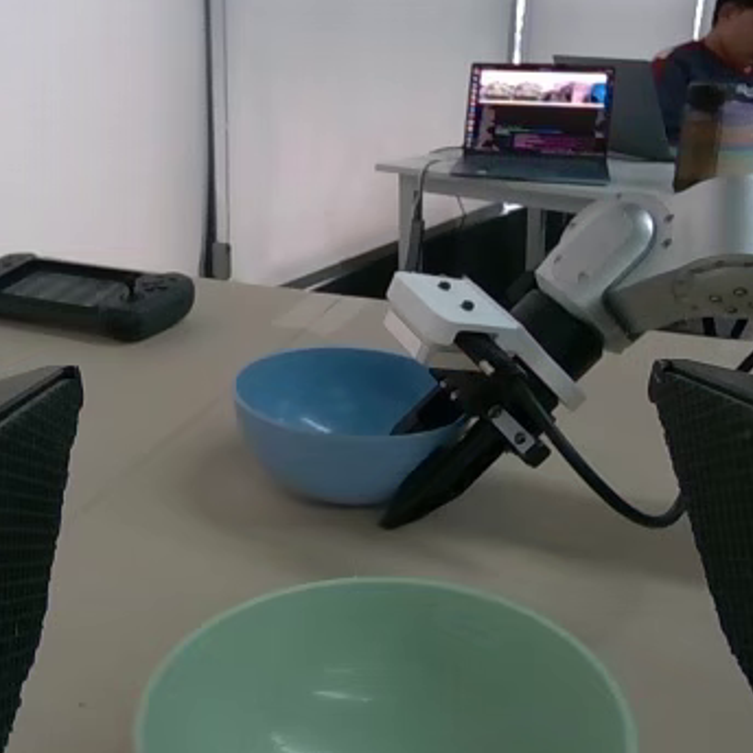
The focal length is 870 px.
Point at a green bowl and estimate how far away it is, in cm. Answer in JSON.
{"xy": [349, 708], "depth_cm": 31.5}
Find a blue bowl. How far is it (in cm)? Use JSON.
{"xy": [316, 410], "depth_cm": 54.5}
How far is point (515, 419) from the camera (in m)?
0.406
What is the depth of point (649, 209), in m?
0.412
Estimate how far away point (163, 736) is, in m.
0.259
